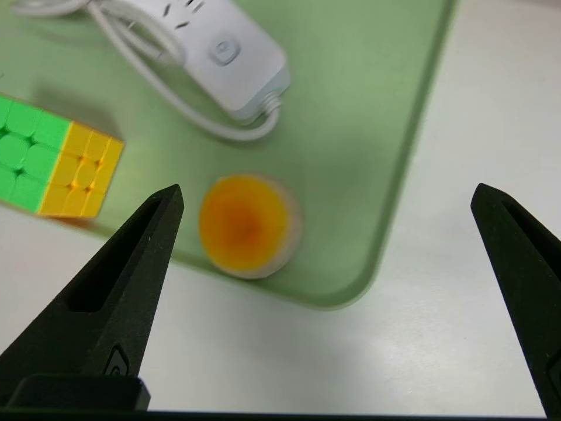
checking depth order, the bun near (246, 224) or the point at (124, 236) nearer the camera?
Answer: point at (124, 236)
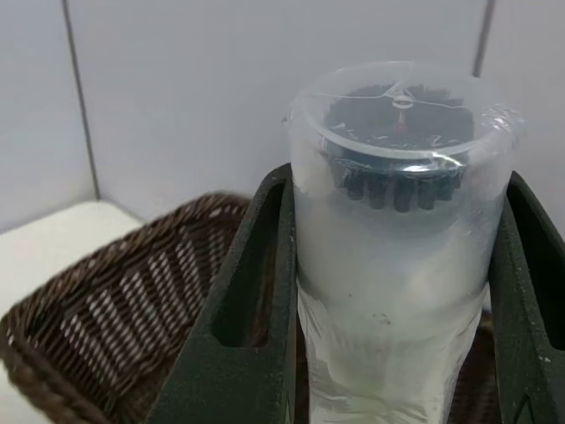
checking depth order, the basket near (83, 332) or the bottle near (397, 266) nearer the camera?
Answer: bottle
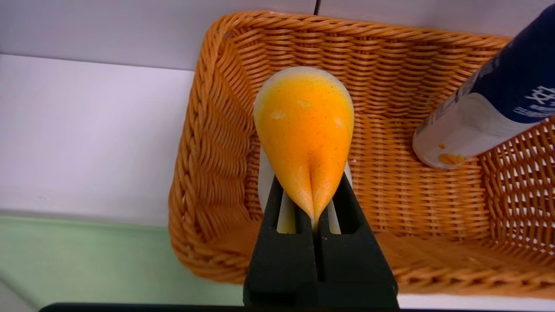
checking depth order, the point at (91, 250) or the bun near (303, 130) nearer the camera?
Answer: bun near (303, 130)
